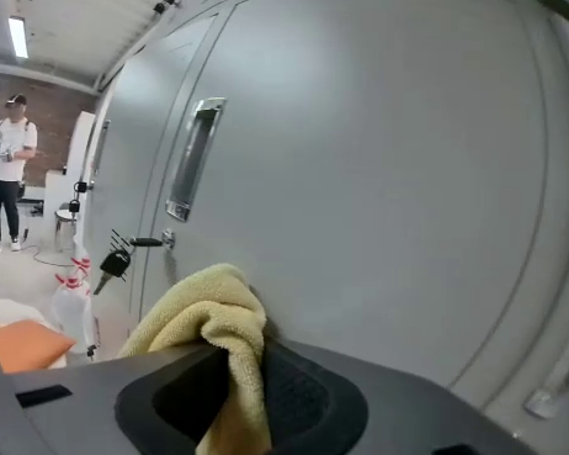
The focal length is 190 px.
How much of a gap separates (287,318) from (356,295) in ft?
0.131

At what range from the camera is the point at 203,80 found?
14.5 cm

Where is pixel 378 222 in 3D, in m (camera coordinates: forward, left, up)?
(0.085, -0.044, 0.003)

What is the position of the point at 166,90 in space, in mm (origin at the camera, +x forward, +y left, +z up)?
(173, 133, 173)

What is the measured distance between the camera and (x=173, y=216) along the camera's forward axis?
148 mm

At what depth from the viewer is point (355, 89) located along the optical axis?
9.1 cm

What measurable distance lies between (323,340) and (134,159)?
28.0 centimetres

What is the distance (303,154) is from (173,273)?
0.142 m

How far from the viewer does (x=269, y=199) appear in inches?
4.28

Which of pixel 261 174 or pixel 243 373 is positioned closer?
pixel 243 373

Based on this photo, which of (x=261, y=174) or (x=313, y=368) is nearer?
(x=313, y=368)

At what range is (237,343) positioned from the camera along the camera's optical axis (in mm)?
82

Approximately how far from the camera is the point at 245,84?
0.403 ft

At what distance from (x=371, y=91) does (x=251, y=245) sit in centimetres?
11.0

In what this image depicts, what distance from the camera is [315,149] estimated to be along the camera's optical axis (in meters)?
0.099

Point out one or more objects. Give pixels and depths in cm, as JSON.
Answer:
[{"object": "yellow cloth", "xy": [206, 321], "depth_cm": 8.2}]

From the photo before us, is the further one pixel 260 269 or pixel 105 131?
pixel 105 131

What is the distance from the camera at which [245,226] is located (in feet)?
0.375
